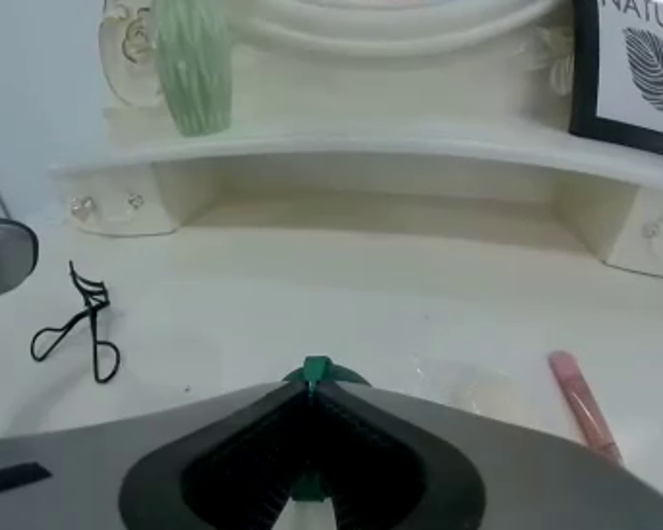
How much distance separates the camera from pixel column 74, row 370 in metres?
=> Around 0.141 m.
Camera-to-pixel column 279, row 126 range in metres?
=> The camera is 0.207 m from pixel column 279, row 126.
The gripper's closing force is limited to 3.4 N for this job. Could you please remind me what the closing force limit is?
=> The closing force limit is 3.4 N.
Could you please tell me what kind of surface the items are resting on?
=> A white vanity or dresser top.
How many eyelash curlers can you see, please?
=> Just one.
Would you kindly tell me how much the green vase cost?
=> I'm sorry, but I can't tell its price from a photo.
